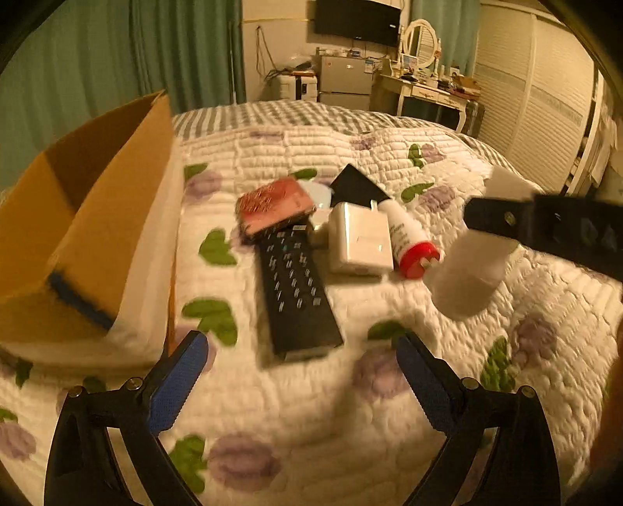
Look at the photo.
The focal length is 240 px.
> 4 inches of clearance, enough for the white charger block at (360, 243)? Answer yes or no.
Yes.
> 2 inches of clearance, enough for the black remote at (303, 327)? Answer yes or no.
Yes.
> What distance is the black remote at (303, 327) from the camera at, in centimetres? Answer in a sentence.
The black remote at (303, 327) has a depth from the camera of 13.9 centimetres.
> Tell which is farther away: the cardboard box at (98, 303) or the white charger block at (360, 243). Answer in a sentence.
Between the cardboard box at (98, 303) and the white charger block at (360, 243), the one lying at greater depth is the white charger block.
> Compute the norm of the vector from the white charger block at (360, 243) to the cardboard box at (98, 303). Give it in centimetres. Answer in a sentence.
The white charger block at (360, 243) and the cardboard box at (98, 303) sit about 16.5 centimetres from each other.
